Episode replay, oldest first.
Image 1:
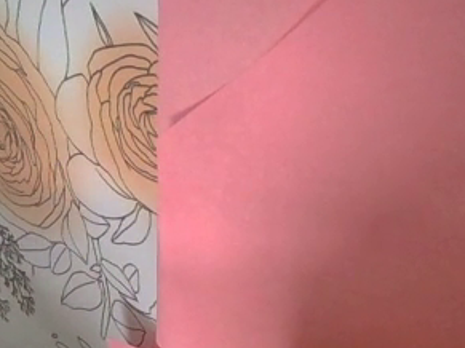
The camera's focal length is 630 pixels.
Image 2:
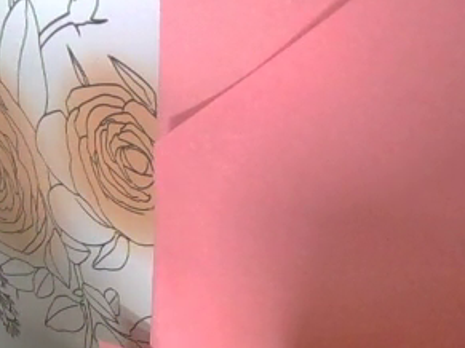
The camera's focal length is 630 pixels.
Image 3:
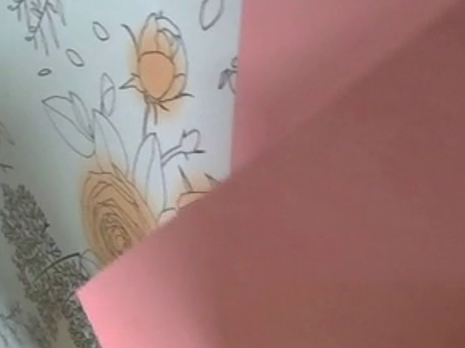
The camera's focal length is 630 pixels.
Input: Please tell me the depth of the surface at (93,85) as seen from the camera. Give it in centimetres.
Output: 15.3 cm
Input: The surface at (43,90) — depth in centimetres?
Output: 17.4 cm
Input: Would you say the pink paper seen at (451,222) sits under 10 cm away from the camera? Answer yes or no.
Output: yes
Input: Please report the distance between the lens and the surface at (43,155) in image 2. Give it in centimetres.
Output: 10.9 cm
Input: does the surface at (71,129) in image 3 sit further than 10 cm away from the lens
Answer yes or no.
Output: yes
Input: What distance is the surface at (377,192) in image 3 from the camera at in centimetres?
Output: 8.8 cm
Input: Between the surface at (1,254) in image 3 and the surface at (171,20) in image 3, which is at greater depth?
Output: the surface at (1,254) in image 3
